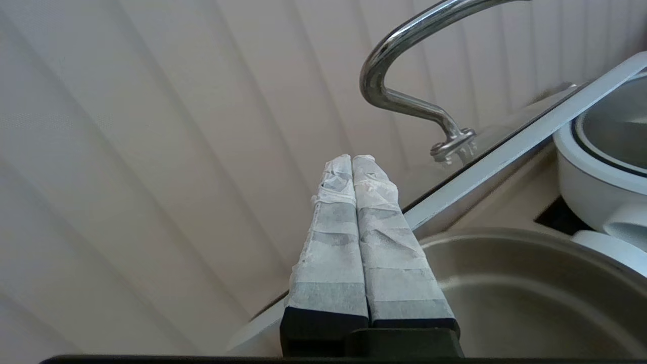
is the surface at (5, 327) behind the surface at (38, 81) depth-wise
Answer:
Yep
At what distance from the camera does the surface at (579, 191) appear in m? Digits only.
Answer:
0.44
Roughly how far is the surface at (113, 325) from the surface at (127, 300) in the actual scene in m? Digits only.
Answer:
0.03
The surface at (113, 325) is how far from the camera in m? Digits only.
Answer:
0.33
What's the camera depth reading for the surface at (265, 187) in m? Digits only.
Answer:
0.37
How much distance separates the camera from the surface at (194, 271) in m? Digits only.
Answer:
0.36
What depth does the camera see the surface at (127, 300) at in m? Digits only.
Answer:
0.33
